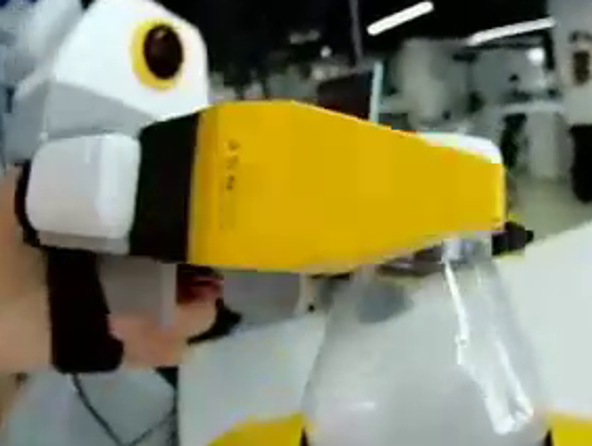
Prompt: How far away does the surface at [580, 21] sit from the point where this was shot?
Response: Roughly 143.0 inches from the viewpoint.

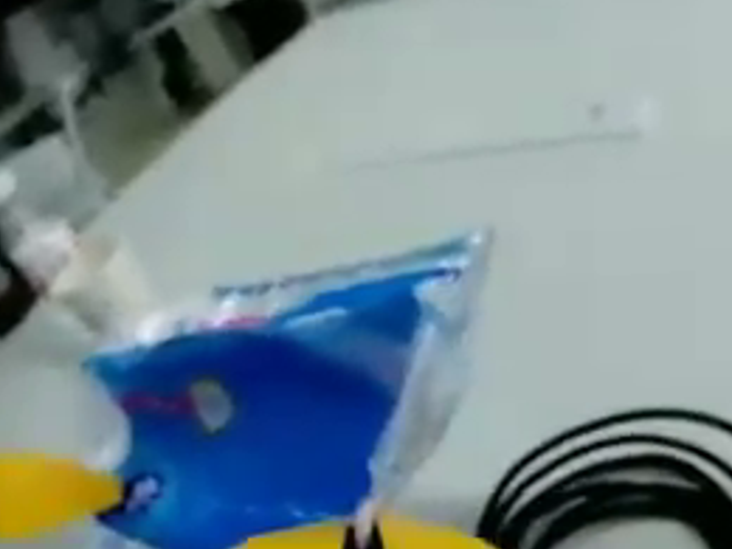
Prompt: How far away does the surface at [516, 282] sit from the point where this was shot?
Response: Roughly 13.0 inches from the viewpoint.

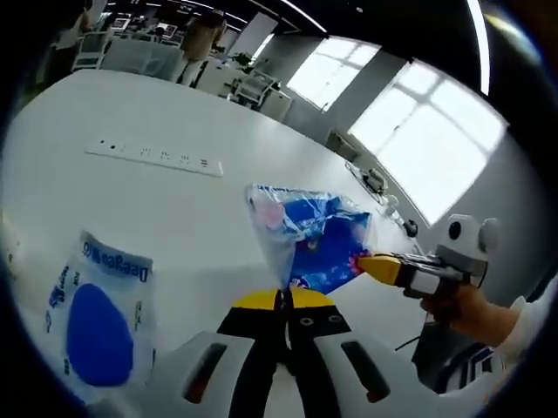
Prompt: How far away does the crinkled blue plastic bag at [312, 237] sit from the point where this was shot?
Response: Roughly 6.1 inches from the viewpoint.

